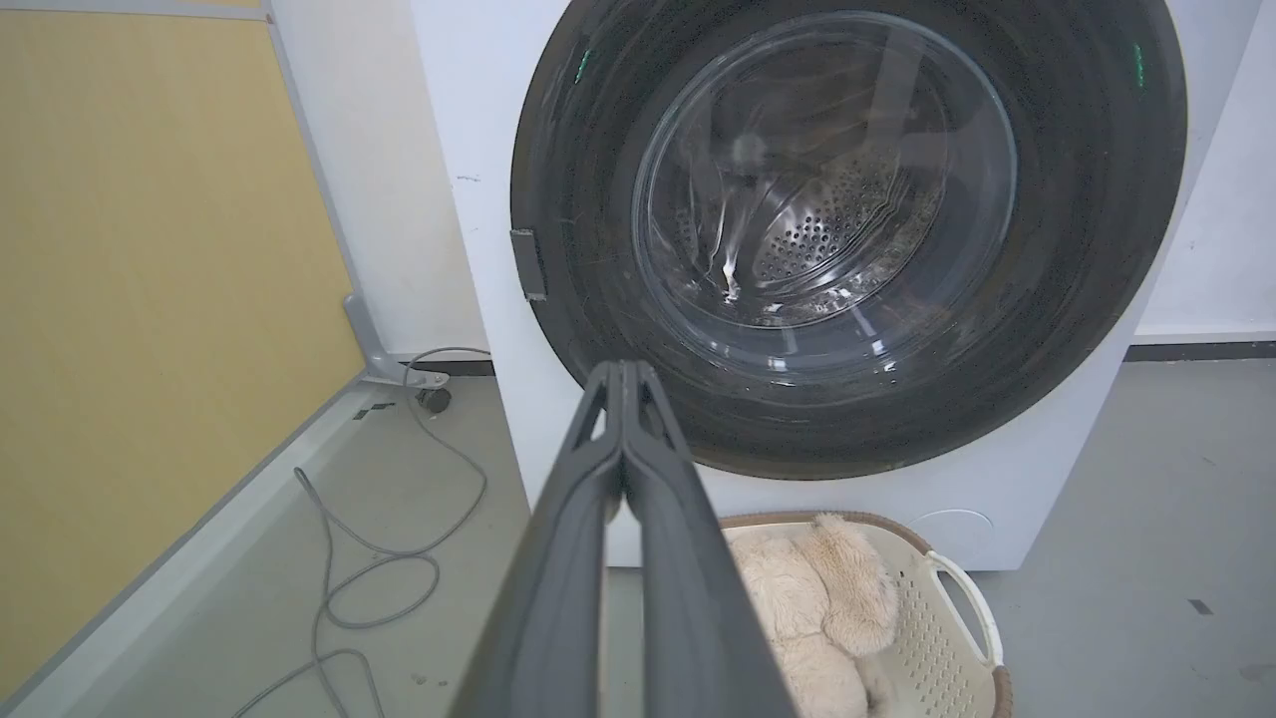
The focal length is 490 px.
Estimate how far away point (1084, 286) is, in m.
0.365
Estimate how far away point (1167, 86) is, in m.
0.292
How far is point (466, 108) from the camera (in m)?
0.383
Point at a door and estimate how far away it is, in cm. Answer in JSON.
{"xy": [1076, 248], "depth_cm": 35.6}
